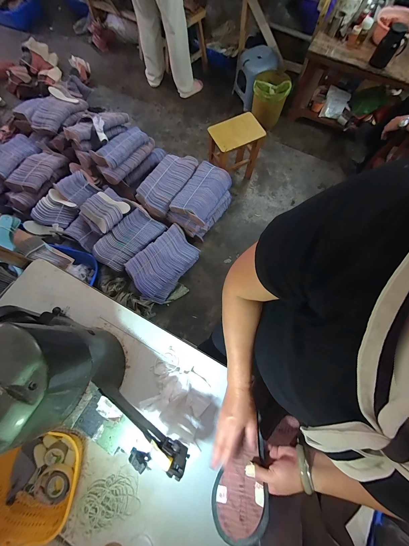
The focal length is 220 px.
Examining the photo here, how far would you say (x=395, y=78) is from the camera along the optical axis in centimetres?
145.0

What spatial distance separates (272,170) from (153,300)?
4.583 feet

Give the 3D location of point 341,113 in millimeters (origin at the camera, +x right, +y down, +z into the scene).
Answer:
(1099, -1276, 1736)

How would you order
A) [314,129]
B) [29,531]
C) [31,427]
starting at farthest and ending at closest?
[314,129] → [29,531] → [31,427]

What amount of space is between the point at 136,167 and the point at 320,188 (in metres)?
1.366

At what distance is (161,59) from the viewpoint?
187.6cm

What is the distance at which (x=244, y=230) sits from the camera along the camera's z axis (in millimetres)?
1594

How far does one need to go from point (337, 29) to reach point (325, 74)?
23.4 centimetres

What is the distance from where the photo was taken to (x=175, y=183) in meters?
1.333

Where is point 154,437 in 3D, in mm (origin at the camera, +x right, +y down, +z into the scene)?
(-100, 328, 434)

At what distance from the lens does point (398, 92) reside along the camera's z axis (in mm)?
1557

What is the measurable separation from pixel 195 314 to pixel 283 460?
104.0 centimetres

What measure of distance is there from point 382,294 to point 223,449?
0.441 meters

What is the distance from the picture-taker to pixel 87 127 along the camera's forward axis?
145.8 cm

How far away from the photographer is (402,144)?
4.034ft

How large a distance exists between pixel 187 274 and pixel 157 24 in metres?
1.937

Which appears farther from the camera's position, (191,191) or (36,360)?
(191,191)

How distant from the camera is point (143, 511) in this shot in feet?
1.754

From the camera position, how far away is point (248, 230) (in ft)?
5.222

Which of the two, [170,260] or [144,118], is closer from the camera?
[170,260]

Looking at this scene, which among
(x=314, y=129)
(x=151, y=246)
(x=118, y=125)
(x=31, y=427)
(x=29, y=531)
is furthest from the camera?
(x=314, y=129)

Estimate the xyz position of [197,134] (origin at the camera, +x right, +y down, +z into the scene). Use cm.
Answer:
(-5.6, -118.6, 185.5)

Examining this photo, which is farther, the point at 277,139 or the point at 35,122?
the point at 277,139
